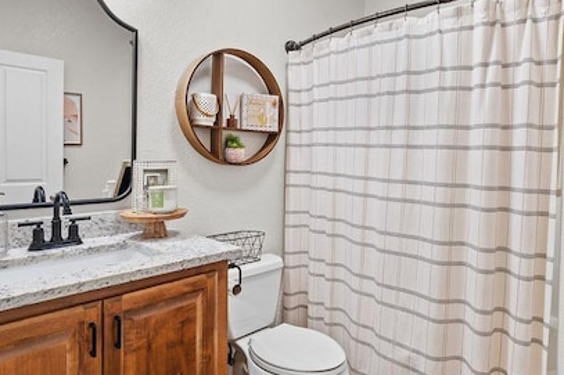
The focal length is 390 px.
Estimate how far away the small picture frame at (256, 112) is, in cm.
210.0
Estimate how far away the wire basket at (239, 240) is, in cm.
208.4
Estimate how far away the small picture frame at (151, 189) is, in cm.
164.6
